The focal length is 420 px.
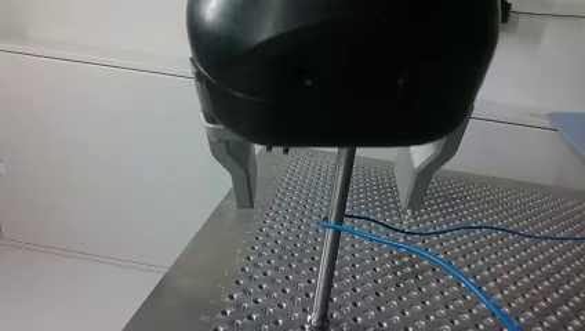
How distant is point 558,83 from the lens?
1.323 m

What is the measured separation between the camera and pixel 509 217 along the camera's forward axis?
577 mm

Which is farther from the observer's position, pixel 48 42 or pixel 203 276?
pixel 48 42

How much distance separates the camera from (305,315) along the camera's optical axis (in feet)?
1.076

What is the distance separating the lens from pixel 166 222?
1.408 meters

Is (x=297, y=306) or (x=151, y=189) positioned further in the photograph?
(x=151, y=189)

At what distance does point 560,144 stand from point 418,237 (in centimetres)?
88.5

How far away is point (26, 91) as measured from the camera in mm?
1291

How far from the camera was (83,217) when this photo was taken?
4.706ft

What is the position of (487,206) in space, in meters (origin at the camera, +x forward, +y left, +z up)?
(0.609, -0.276, -0.040)

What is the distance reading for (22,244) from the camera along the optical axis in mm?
1506

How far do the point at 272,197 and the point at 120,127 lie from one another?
0.931m

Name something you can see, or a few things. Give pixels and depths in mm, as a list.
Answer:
- post (326, 276): 303 mm

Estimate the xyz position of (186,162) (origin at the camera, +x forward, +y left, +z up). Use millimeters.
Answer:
(1311, 345, 52)

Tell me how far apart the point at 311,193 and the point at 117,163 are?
3.203ft

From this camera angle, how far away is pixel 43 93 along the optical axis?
4.217ft

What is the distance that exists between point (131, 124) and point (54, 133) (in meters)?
0.266

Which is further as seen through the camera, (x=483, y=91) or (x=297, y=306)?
(x=483, y=91)
